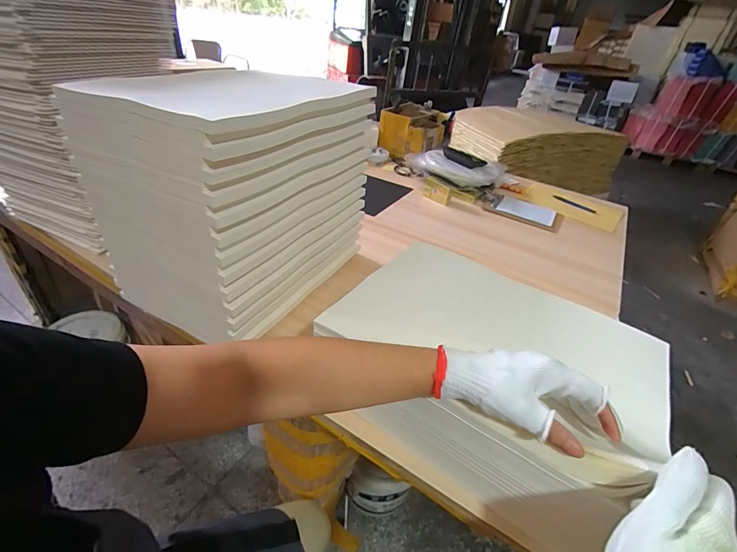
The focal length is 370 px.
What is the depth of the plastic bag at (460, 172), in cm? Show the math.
Edge pixels: (405, 157), (502, 180)
Physical span ≈ 33.4 cm
Span in the image = √((502 - 405)² + (180 - 157)²) = 100 px
Depth = focal length × physical span / span in the image = 370 × 33.4 / 100 = 123.6 cm
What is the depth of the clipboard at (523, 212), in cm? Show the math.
Edge pixels: (489, 202), (560, 224)
Physical span ≈ 22.2 cm
Span in the image = √((560 - 489)² + (224 - 202)²) = 74 px
Depth = focal length × physical span / span in the image = 370 × 22.2 / 74 = 111.0 cm
